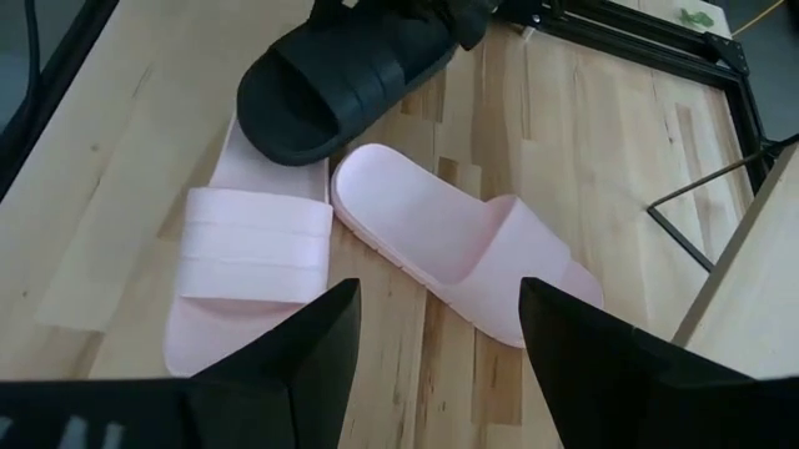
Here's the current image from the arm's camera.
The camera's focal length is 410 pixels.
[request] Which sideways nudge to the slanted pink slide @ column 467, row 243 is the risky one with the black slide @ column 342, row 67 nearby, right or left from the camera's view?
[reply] left
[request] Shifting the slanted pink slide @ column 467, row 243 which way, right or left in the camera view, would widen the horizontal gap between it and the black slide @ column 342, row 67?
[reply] right
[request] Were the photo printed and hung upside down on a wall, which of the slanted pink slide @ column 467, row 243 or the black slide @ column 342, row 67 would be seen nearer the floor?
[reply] the black slide
